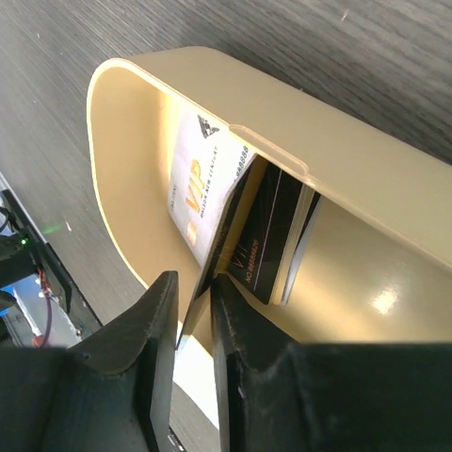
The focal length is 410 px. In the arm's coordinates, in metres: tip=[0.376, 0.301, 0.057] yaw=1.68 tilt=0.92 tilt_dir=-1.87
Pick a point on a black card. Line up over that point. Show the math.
Black card: pixel (271, 236)
Spot straight below the gripper: (246, 252)
Error right in the picture ≈ 0.009 m
Error up in the picture ≈ 0.011 m
Picture right, in the arm's axes = (cos(yaw), sin(yaw)) = (cos(1.68), sin(1.68)) = (-0.109, 0.994)
Picture up, in the arm's axes = (-sin(yaw), cos(yaw)) = (-0.994, -0.109)
Move = error right * picture right + error up * picture up = 0.009 * (-0.109, 0.994) + 0.011 * (-0.994, -0.109) = (-0.012, 0.008) m
Target = tip + move = (0.376, 0.301) + (-0.012, 0.008) = (0.364, 0.309) m
Distance to move = sqrt((-0.012)^2 + 0.008^2) = 0.014 m
Already lined up (within 0.02 m)? 0.014 < 0.02, so yes
